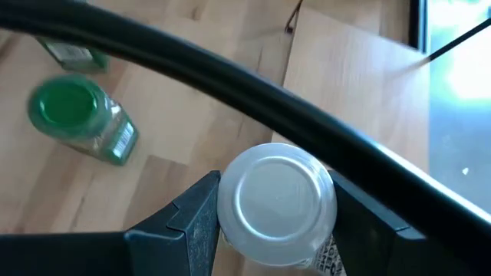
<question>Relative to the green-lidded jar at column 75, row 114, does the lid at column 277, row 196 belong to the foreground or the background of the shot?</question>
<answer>The foreground</answer>
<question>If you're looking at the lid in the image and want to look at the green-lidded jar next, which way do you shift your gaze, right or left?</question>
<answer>Left</answer>
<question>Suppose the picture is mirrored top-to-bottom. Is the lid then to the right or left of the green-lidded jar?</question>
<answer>Right</answer>
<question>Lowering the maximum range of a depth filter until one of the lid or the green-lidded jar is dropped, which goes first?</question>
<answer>The green-lidded jar</answer>
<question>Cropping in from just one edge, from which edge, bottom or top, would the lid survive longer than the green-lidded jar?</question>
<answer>Top</answer>
